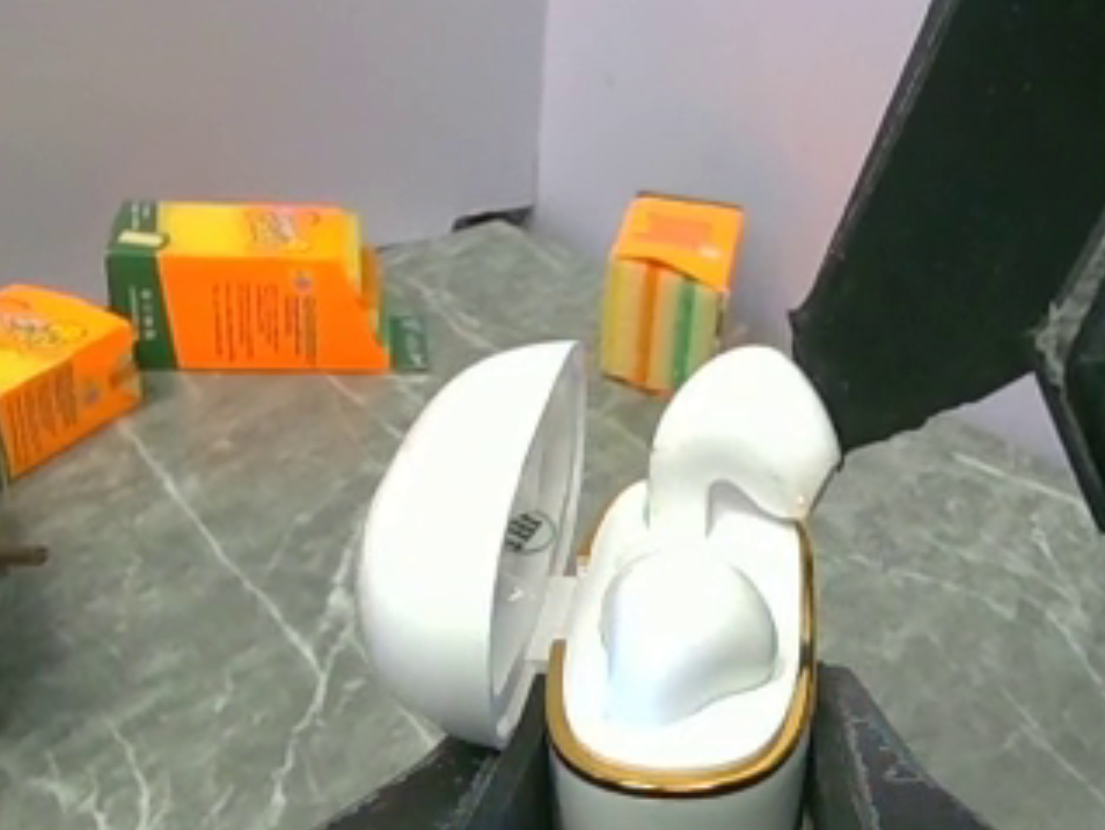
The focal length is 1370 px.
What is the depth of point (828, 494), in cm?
70.8
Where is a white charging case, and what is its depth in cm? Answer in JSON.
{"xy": [668, 640], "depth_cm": 11.1}
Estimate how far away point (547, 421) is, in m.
0.129
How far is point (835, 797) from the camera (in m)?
0.106
